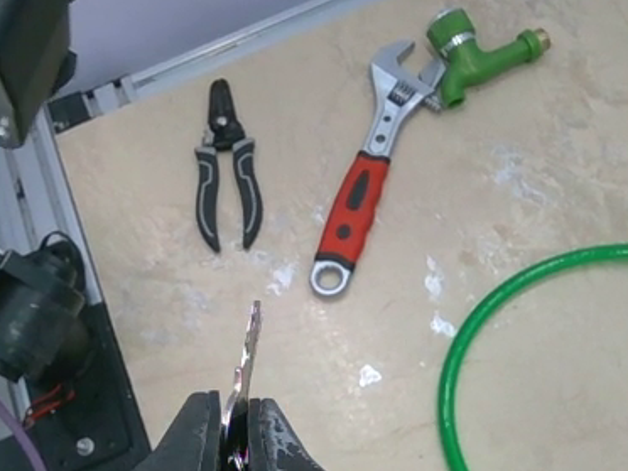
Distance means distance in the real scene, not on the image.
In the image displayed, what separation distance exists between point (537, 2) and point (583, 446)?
40.7 centimetres

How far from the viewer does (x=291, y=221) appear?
63.4 centimetres

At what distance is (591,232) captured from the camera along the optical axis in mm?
607

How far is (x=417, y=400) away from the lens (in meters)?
0.558

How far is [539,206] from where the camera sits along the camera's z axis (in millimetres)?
621

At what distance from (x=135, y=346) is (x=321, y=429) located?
169mm

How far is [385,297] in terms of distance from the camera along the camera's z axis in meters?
0.597

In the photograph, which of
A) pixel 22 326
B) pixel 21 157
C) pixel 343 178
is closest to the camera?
pixel 22 326

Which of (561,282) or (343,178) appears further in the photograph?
(343,178)

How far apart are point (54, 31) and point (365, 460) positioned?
450 mm

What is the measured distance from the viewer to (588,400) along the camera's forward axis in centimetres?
54.9

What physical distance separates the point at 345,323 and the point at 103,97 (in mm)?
346

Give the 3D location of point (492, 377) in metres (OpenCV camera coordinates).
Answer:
(0.134, 0.108, 0.562)

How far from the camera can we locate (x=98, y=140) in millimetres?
691

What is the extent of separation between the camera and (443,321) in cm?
58.4

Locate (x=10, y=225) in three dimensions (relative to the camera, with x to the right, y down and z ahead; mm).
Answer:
(-280, -10, 657)

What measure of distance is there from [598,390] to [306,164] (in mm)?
299

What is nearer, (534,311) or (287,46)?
(534,311)

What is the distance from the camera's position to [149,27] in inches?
29.00

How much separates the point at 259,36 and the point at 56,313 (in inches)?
15.01

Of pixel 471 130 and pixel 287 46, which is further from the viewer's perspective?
pixel 287 46

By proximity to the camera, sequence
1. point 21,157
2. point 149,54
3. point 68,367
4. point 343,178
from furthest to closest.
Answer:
1. point 149,54
2. point 21,157
3. point 343,178
4. point 68,367

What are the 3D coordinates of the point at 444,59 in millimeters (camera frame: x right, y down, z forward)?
(114, -155, 676)
